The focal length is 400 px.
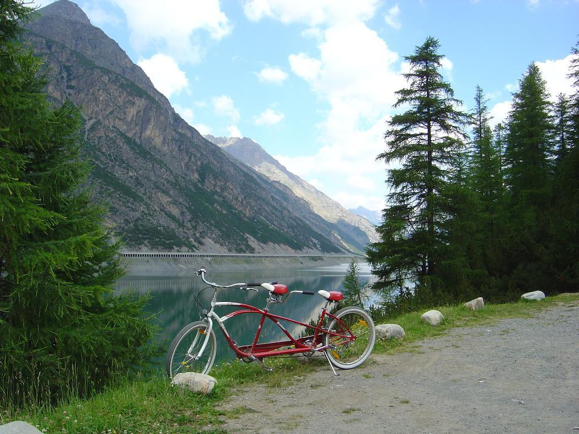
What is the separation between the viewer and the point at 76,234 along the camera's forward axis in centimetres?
839

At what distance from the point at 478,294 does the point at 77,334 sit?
47.5ft

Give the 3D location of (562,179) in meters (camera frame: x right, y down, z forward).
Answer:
(11.93, -1.64, 17.47)

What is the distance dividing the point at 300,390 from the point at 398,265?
44.7 feet

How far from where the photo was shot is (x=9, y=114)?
301 inches

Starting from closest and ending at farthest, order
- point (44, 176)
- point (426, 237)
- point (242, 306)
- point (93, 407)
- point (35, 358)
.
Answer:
1. point (93, 407)
2. point (242, 306)
3. point (35, 358)
4. point (44, 176)
5. point (426, 237)

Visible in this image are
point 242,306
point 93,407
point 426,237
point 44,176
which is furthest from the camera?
point 426,237

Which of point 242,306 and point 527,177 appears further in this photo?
point 527,177

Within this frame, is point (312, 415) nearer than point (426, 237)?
Yes

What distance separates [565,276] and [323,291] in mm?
13471

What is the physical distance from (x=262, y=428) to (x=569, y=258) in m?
16.2

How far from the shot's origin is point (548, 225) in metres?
17.5

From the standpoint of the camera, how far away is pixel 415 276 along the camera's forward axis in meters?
18.5

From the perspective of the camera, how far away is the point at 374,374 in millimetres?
5891

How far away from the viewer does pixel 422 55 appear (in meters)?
18.9

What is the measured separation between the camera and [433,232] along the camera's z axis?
694 inches

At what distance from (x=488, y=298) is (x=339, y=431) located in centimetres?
1353

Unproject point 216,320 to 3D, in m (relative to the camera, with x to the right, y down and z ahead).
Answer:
(-0.99, 1.41, 5.42)

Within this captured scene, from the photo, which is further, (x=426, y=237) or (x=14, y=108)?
(x=426, y=237)

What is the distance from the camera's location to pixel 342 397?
191 inches

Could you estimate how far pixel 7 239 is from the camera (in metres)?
7.09

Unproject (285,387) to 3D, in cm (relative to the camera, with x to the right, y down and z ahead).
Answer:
(-5, 228, 535)

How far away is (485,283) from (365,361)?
12.8m
